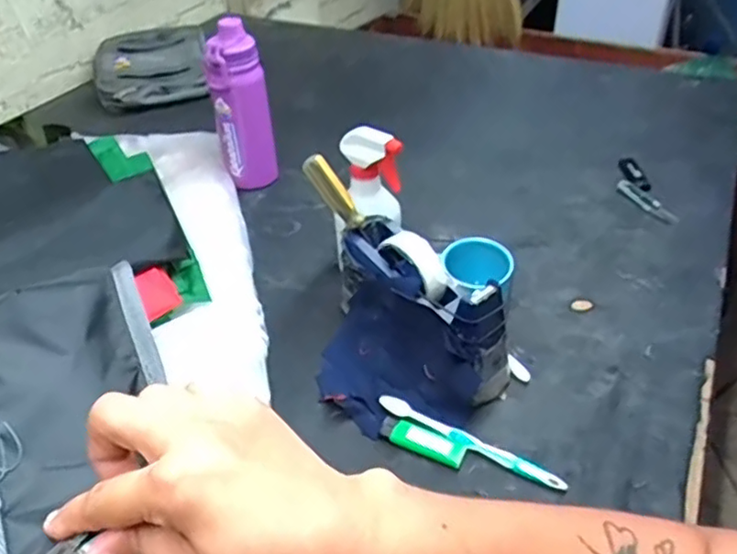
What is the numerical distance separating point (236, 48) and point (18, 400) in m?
0.65

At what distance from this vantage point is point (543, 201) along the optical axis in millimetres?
913

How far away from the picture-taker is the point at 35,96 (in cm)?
123.9

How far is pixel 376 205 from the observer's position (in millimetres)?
767

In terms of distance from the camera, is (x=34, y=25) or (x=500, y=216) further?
(x=34, y=25)

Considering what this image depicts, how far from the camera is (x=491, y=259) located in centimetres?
68.1

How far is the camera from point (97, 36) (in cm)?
131.7

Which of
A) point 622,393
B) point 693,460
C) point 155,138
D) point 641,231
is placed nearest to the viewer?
point 693,460

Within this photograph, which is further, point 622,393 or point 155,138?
point 155,138

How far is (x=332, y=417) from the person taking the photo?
0.62 meters

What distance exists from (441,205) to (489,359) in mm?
325

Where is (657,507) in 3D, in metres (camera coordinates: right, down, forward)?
(0.243, 0.194, 0.534)

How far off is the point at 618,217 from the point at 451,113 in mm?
349

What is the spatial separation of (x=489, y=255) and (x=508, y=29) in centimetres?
146.0

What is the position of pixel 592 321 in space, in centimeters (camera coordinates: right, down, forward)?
(25.0, 5.0, 71.0)

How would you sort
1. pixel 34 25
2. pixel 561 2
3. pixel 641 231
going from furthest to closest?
1. pixel 561 2
2. pixel 34 25
3. pixel 641 231

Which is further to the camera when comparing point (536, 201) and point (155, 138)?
point (155, 138)

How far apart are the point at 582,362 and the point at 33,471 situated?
535 millimetres

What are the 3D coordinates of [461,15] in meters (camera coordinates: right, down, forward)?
(0.290, -0.815, 1.981)

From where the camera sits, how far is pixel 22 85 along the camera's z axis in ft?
3.98

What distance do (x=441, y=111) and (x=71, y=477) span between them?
0.91 metres

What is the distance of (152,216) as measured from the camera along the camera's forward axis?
696 mm

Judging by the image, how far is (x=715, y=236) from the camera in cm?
79.5
